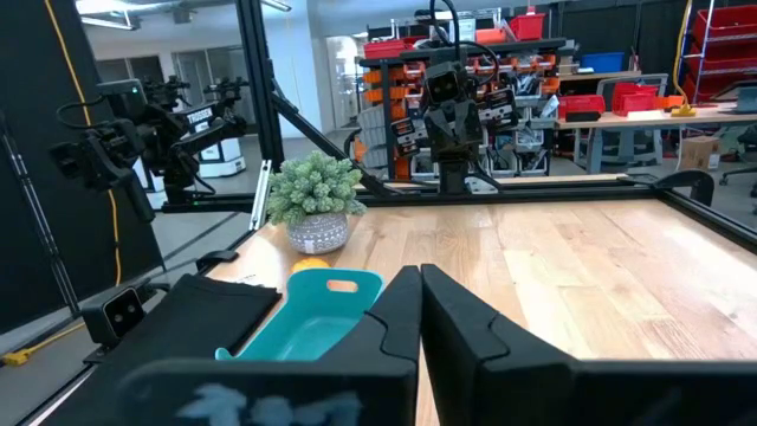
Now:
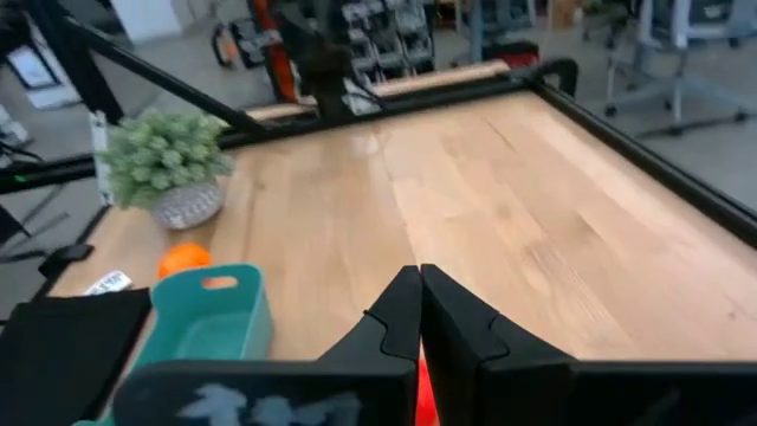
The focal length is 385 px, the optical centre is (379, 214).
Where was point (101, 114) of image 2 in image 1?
[270, 162]
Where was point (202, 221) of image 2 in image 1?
[328, 251]
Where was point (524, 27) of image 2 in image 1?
[648, 164]
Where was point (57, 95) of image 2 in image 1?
[219, 168]
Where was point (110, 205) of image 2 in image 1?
[255, 230]
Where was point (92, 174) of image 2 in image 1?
[249, 208]
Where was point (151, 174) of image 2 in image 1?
[304, 198]
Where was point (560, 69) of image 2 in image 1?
[691, 180]
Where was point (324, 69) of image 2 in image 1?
[455, 151]
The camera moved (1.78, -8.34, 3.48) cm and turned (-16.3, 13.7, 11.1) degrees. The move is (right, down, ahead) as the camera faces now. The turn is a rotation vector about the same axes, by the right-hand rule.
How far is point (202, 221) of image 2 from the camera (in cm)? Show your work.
Same point in image 1: (328, 251)
Lens distortion: small
Corrected for the turn = (328, 251) rotated by (16.3, -13.7, -11.1) degrees = (226, 159)
Parallax in y = 159 − 221 = -62 px
Pixels from centre = 159 − 214 = -55 px
Depth = (focal length × move down − pixels from centre × move ahead) / parallax = (385 × (-8.34) − (-55) × 3.48) / (-62) = (-3210.9 − (-191.4)) / (-62) = -3019.5 / (-62) = 48.7 cm
